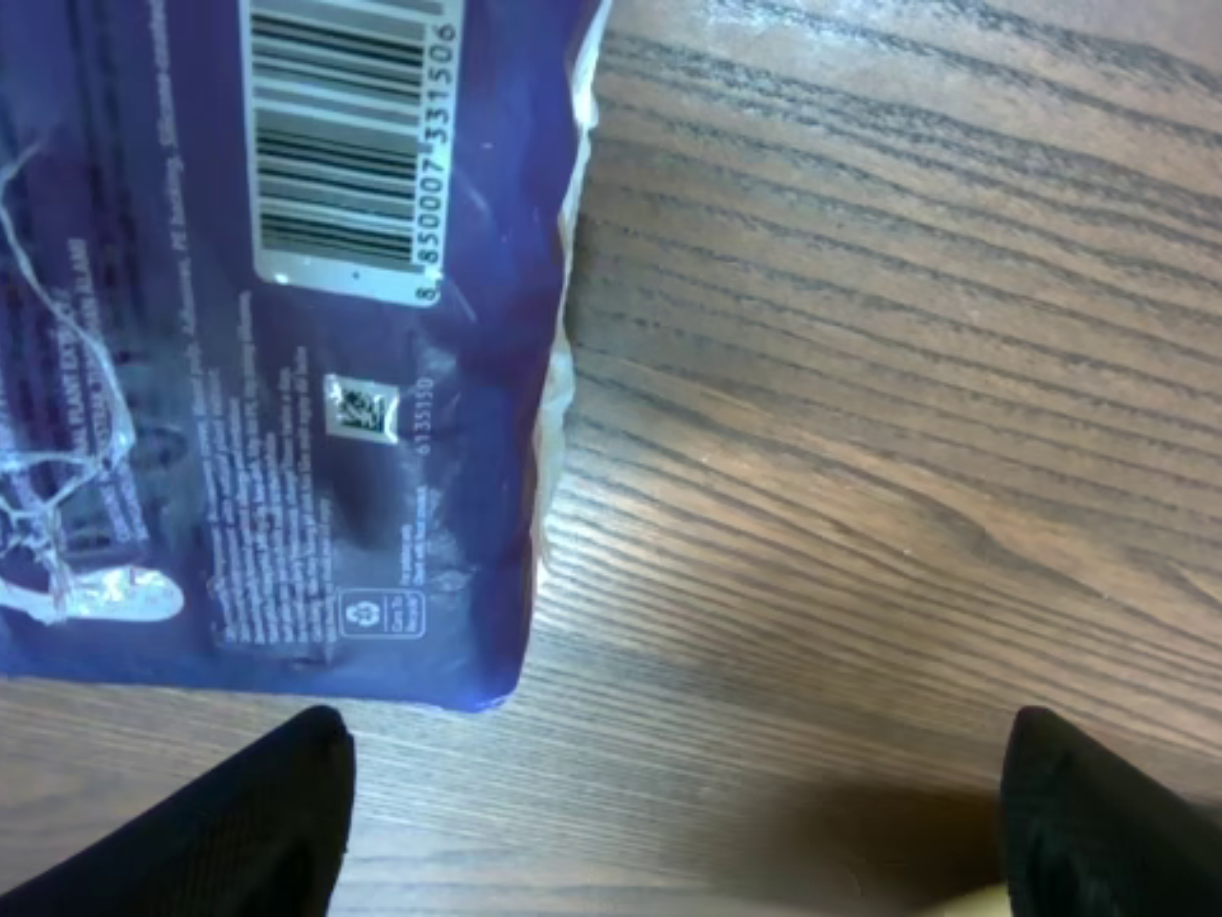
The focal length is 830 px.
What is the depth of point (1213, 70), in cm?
13.7
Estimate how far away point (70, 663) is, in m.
0.113
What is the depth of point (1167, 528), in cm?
19.6
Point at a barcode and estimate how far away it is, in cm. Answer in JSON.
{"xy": [350, 59], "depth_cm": 7.4}
